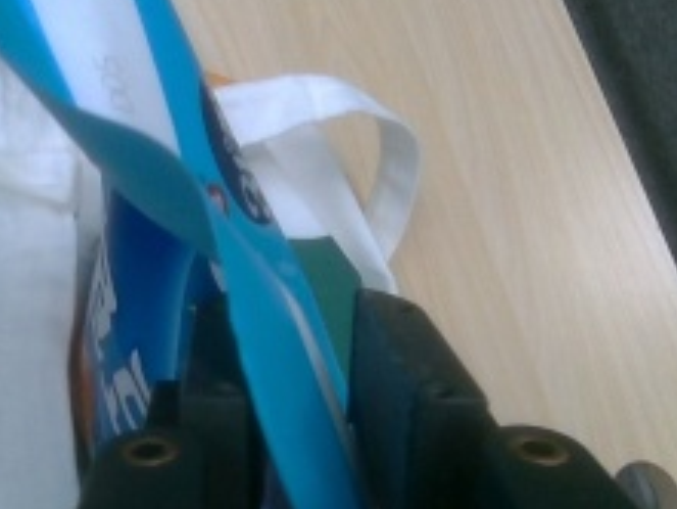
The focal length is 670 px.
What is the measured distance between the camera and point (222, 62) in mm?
361

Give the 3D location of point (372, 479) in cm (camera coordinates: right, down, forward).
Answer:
(0.4, 2.9, 8.7)

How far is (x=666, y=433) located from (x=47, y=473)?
0.327m

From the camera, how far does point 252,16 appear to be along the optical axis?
1.227 feet

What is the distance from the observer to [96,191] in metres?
0.260

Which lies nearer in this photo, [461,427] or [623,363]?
[461,427]

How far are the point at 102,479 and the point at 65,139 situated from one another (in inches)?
8.82

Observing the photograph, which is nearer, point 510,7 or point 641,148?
point 510,7

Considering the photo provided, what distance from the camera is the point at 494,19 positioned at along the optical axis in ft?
1.380

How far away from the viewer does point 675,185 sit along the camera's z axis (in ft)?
3.838

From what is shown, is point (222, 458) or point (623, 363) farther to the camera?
point (623, 363)

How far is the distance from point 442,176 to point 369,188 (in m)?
0.043

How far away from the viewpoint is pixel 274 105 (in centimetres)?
25.2

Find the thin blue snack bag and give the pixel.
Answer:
[121, 99]

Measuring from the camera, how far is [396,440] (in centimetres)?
7.9

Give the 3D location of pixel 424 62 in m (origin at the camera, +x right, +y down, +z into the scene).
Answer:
(0.047, -0.108, 0.397)

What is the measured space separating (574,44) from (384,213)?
0.190m

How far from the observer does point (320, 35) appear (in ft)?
1.253
